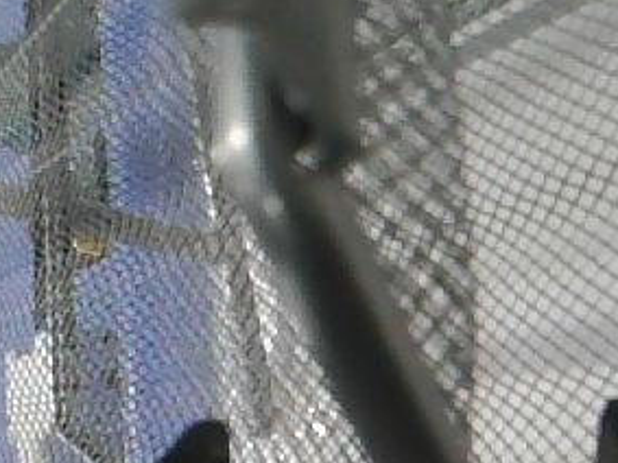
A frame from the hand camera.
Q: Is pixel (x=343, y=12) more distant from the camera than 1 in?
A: yes
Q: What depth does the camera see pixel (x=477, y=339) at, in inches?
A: around 10 in
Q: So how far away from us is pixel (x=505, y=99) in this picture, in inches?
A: around 9 in
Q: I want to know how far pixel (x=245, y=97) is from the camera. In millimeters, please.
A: around 61 mm
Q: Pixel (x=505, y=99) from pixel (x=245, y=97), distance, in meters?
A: around 0.18 m
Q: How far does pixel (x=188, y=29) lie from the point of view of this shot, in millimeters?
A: around 62 mm
